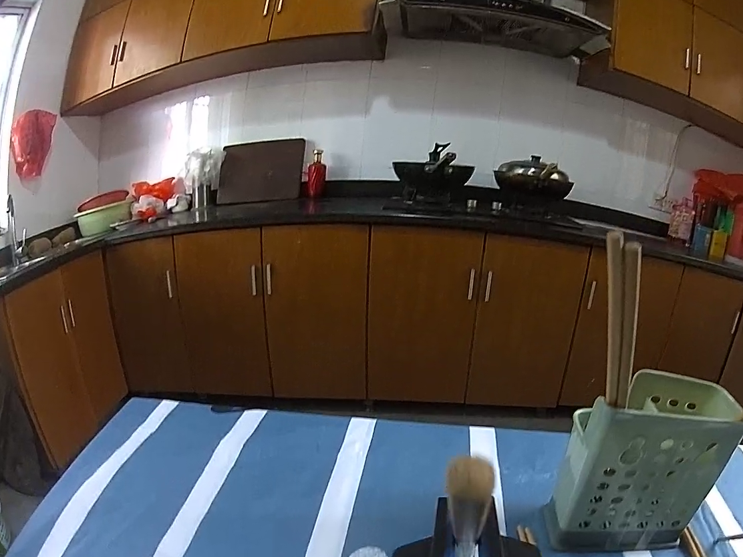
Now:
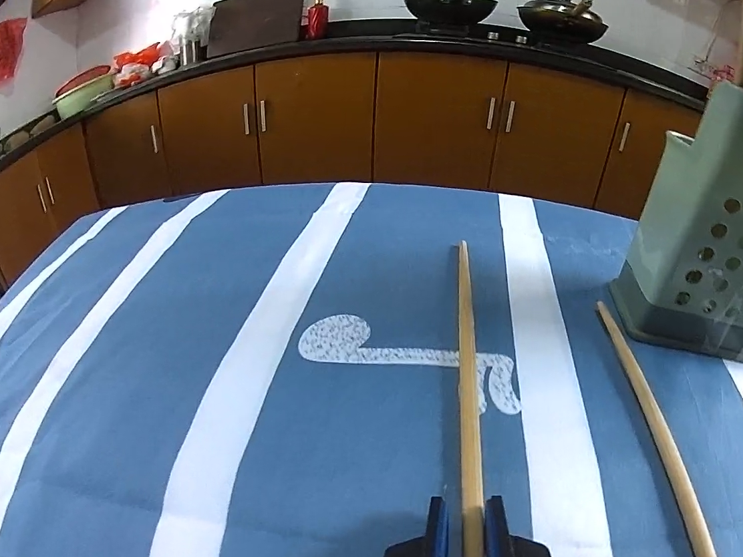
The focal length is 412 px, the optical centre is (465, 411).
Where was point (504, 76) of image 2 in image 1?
[482, 247]
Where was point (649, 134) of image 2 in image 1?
hidden
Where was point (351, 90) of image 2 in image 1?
[347, 261]
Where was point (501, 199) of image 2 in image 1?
[471, 432]
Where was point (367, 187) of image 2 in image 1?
[374, 423]
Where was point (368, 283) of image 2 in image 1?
[383, 521]
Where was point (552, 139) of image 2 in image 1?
[526, 305]
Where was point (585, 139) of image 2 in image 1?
[556, 301]
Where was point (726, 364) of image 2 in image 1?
[625, 555]
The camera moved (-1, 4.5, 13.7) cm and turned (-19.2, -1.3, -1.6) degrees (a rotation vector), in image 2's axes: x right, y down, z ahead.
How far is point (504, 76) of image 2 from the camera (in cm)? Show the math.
In image 1: (482, 247)
Lens distortion: too large to triangulate
Depth by eye ≈ 90.2 cm
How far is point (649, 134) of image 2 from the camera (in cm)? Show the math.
In image 1: hidden, so can't triangulate
Depth by eye ≈ 103.0 cm
